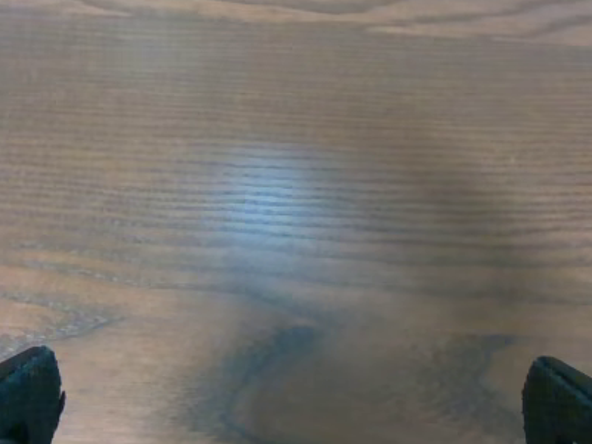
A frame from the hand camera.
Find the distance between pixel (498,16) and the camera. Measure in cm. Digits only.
29.7
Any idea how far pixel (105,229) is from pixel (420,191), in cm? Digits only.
14.5
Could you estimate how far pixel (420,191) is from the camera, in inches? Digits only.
9.0
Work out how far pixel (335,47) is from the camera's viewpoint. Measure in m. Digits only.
0.273
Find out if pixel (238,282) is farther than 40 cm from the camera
No
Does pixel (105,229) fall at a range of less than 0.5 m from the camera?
Yes
